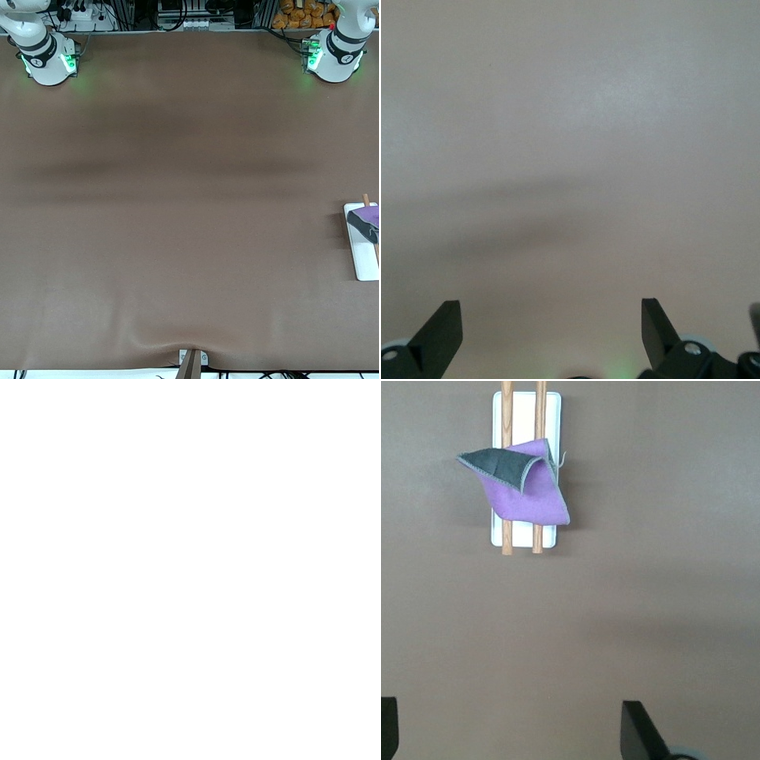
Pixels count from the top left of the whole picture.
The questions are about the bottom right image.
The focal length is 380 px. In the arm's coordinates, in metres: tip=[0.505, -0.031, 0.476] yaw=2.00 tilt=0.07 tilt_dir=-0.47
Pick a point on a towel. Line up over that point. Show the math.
Towel: at (530, 486)
Spot straight below the gripper: (544, 577)
Offset right in the image ≈ -0.013 m
Offset up in the image ≈ 0.136 m
Image right, in the arm's axes = (cos(yaw), sin(yaw)) = (cos(2.00), sin(2.00)) = (-0.416, 0.909)
Image up, in the arm's axes = (-sin(yaw), cos(yaw)) = (-0.909, -0.416)
Move = offset right · image right + offset up · image up = -0.013 · (-0.416, 0.909) + 0.136 · (-0.909, -0.416) = (-0.118, -0.068) m
Target = tip + move = (0.505, -0.031) + (-0.118, -0.068) = (0.387, -0.099) m
Distance to move = √((-0.118)² + (-0.068)²) = 0.136 m
Already lined up (within 0.02 m)? 0.136 ≥ 0.02, so no
